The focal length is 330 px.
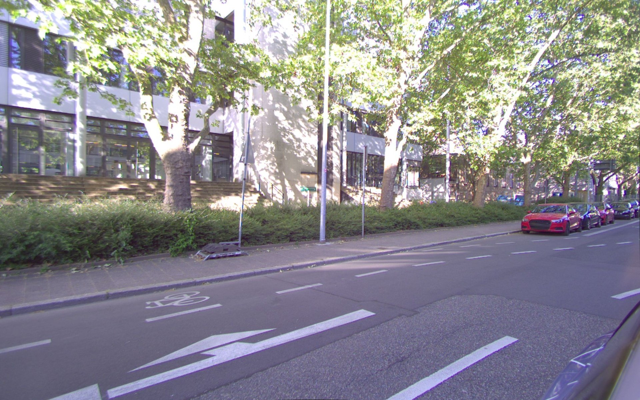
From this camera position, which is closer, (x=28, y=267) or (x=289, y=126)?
(x=28, y=267)

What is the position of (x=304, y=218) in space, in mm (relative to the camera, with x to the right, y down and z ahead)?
(-373, 723, 11314)

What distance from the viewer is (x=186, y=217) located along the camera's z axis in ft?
26.5

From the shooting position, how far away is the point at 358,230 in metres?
12.1

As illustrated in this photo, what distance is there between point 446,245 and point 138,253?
909 cm

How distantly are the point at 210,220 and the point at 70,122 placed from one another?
554 inches

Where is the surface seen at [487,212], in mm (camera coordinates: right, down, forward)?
(9780, 913, 18805)

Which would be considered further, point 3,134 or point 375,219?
point 3,134

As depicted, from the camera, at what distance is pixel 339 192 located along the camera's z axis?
891 inches

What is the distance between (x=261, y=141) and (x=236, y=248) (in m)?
11.8

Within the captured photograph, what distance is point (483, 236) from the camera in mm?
13849

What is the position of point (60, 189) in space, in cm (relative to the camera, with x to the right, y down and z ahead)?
(-976, -25, 1264)

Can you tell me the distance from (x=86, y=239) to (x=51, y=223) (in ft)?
2.57

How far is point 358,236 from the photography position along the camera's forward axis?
465 inches

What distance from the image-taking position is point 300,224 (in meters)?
10.6

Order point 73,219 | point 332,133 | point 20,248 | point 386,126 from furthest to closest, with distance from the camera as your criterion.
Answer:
point 332,133
point 386,126
point 73,219
point 20,248

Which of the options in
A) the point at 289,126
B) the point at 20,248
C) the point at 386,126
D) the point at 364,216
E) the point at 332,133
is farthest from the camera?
the point at 332,133

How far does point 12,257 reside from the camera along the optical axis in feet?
20.0

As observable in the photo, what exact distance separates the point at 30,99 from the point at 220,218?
14.2 meters

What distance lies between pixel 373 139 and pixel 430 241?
21.5 meters

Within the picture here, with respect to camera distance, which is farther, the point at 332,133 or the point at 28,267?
the point at 332,133

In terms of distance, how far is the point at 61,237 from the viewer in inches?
247

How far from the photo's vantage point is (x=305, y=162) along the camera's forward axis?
2044cm
